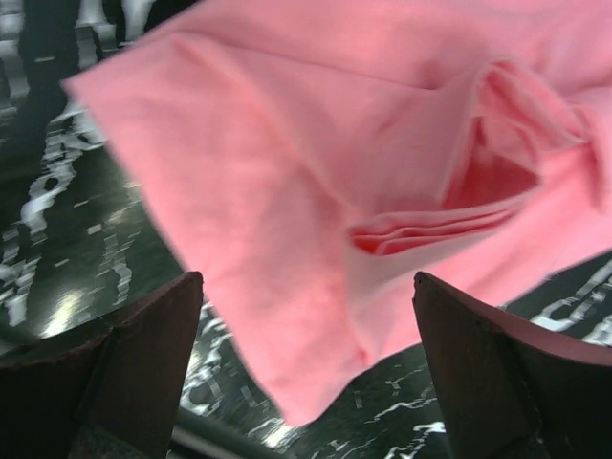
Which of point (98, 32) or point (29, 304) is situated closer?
point (98, 32)

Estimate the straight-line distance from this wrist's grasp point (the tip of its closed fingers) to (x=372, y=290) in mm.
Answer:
29

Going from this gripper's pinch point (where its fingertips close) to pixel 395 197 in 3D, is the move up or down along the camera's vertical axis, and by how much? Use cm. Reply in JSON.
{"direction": "up", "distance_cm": 3.5}

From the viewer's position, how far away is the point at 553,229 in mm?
189

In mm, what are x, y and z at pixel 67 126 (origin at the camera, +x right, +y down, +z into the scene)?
(-122, -54, 187)

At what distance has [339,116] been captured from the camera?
177 millimetres

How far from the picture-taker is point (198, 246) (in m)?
0.19

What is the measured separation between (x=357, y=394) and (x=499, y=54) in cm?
21.2

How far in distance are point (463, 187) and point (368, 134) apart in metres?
0.05

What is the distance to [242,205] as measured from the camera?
0.619ft

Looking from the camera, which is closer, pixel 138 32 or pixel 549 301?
pixel 138 32

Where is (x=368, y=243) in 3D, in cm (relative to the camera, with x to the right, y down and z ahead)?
(2.3, 0.4, 14.5)

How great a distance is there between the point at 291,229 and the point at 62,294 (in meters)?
0.14

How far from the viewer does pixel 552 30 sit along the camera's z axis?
171mm

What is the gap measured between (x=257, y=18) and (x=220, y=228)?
9.9cm

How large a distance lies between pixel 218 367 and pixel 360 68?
19.3cm

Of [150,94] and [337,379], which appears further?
[337,379]

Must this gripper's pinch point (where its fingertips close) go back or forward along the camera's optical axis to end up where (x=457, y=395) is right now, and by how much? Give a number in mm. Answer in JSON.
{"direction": "back", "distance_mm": 43}

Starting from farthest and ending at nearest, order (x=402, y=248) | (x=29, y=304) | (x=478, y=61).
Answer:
(x=29, y=304), (x=478, y=61), (x=402, y=248)

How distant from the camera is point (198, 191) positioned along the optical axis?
0.18 meters

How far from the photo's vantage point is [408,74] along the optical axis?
0.17 metres

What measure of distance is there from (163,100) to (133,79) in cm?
1.5

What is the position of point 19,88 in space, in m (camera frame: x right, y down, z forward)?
(-0.141, -0.071, 0.180)

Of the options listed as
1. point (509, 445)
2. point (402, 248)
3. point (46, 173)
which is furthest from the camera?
point (46, 173)

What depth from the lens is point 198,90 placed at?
17.1 centimetres

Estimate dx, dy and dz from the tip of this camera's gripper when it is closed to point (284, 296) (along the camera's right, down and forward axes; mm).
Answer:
(-12, 14, 50)

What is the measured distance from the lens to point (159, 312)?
0.11m
